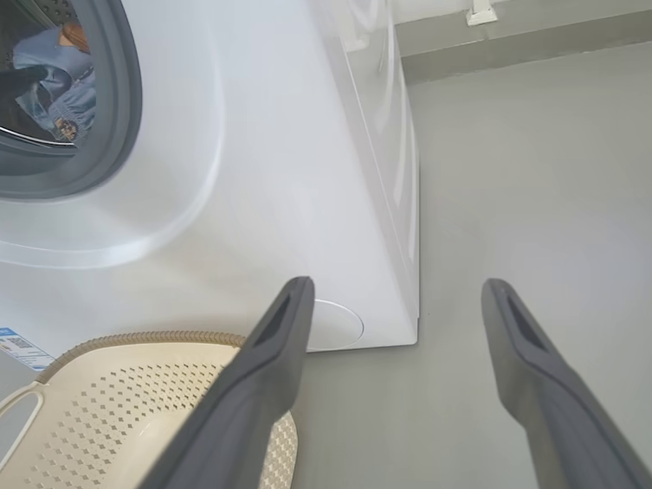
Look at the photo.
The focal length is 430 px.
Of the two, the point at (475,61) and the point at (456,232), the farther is the point at (475,61).
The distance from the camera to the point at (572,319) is 18.7 inches.
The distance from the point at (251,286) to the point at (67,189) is 7.5 inches.
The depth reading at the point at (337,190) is 13.9 inches.
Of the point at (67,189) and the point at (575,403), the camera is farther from the point at (67,189).
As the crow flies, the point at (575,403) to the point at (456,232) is 23.7 inches.
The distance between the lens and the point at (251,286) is 18.0 inches.
